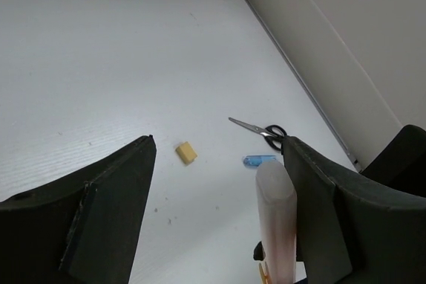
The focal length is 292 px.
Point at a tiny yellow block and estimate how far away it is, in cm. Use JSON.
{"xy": [186, 152], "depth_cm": 49.1}
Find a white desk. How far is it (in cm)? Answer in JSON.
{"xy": [101, 76], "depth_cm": 47.9}
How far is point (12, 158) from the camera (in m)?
0.350
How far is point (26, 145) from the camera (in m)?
0.366
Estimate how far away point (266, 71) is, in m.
0.775
